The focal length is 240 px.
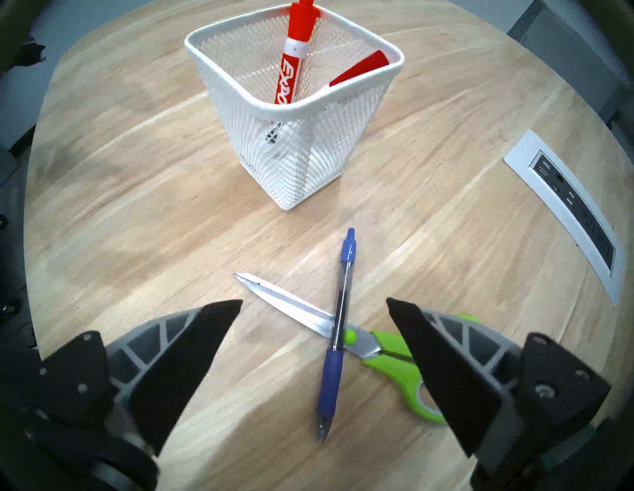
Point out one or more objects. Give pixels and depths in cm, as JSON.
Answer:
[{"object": "table", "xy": [137, 206], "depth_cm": 19.1}, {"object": "pen holder", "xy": [342, 99], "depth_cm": 11.0}]

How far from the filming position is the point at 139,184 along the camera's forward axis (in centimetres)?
19.9

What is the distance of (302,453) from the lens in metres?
0.132

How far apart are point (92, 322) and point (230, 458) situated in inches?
5.45

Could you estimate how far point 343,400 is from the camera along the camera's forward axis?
5.80 inches

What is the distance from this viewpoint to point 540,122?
304 mm

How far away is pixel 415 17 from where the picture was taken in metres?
0.412

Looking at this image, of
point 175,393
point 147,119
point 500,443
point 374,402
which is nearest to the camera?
point 500,443

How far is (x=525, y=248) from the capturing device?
206 mm

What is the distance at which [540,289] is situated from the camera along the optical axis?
0.190 meters

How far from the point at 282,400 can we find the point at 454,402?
11.6 cm

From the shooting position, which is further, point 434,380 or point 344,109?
point 344,109

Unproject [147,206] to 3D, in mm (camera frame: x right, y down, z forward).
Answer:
(-141, -27, 191)

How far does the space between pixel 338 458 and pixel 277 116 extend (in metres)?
0.196

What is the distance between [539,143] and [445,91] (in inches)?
6.08

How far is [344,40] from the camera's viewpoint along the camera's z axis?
141 mm

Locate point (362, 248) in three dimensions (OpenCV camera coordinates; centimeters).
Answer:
(3.9, 0.7, 19.2)

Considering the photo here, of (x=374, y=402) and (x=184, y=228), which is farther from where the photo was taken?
(x=184, y=228)
